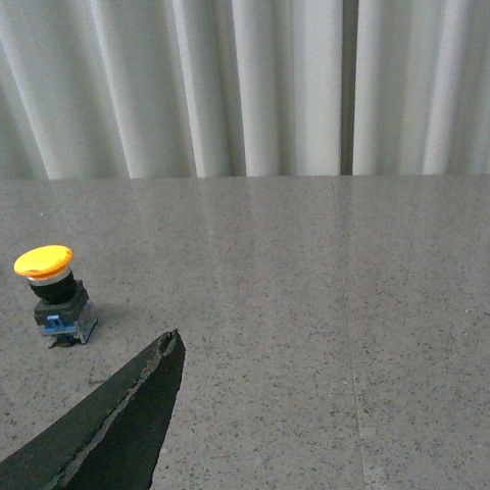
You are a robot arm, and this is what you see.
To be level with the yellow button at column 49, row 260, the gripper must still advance 0.178m.
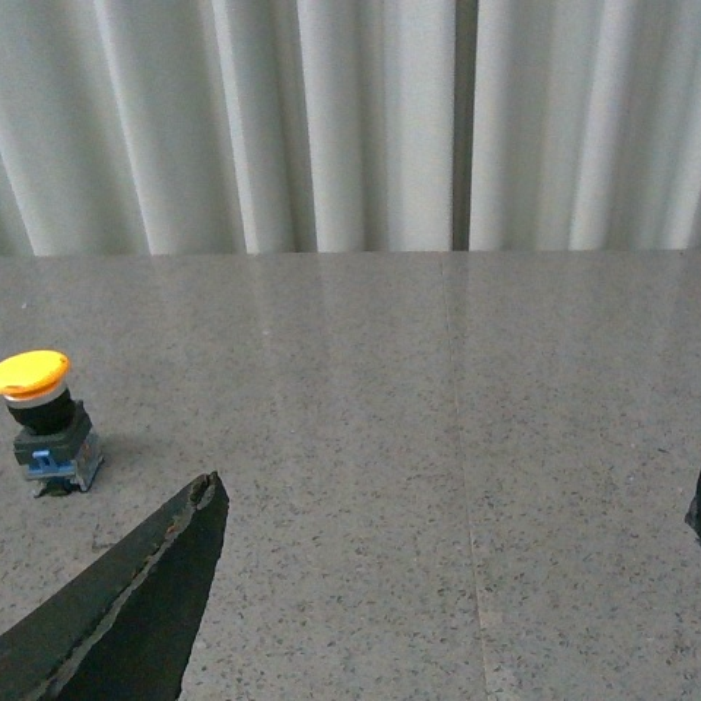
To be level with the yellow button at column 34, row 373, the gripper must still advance 0.178m.
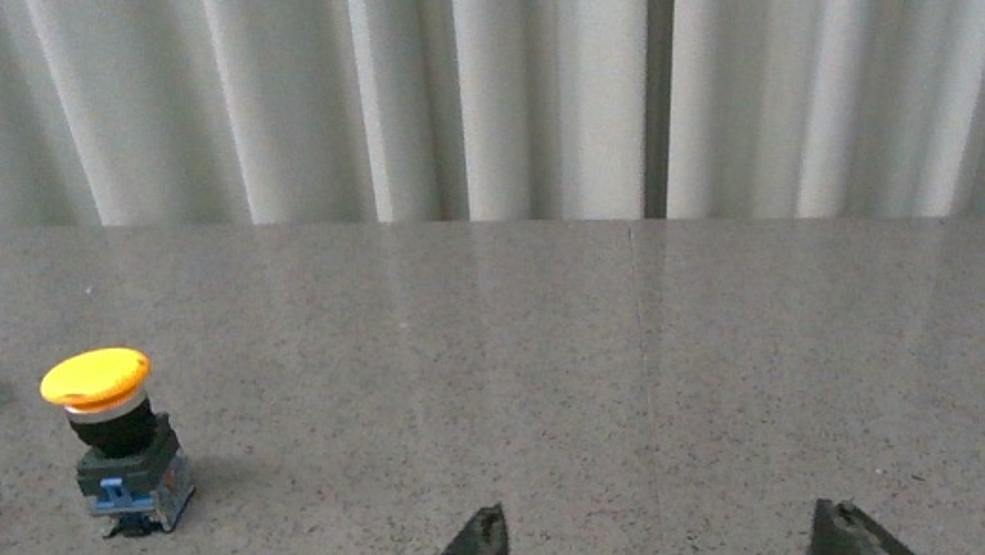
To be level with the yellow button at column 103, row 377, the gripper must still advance 0.177m.
